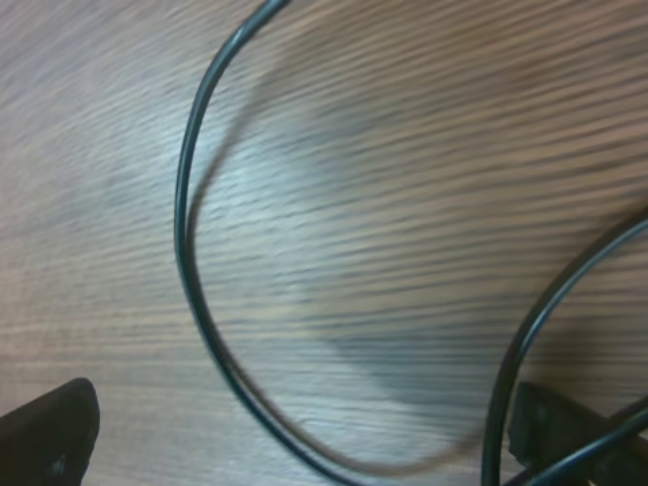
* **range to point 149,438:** 17 centimeters
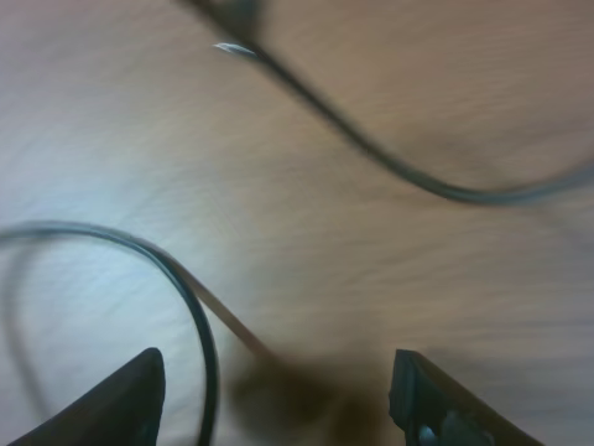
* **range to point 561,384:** 10 centimeters
